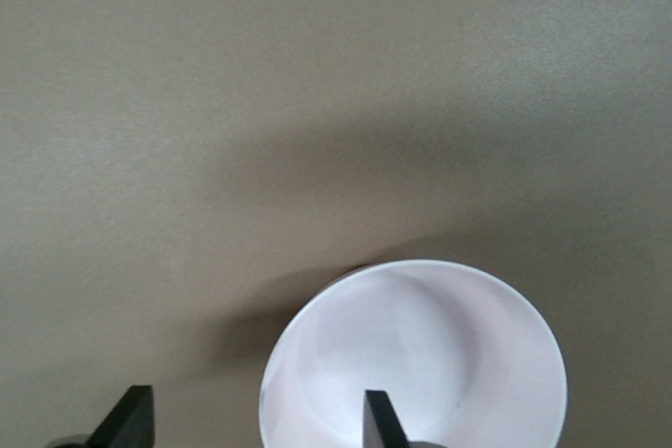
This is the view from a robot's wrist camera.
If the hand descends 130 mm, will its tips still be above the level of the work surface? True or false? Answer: False
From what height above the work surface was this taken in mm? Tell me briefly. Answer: The camera is at 209 mm.
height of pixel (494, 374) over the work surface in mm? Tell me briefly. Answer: It's 16 mm up.
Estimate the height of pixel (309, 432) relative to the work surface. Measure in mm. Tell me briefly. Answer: Its height is 17 mm.
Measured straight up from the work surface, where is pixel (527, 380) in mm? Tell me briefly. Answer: It's 30 mm up.
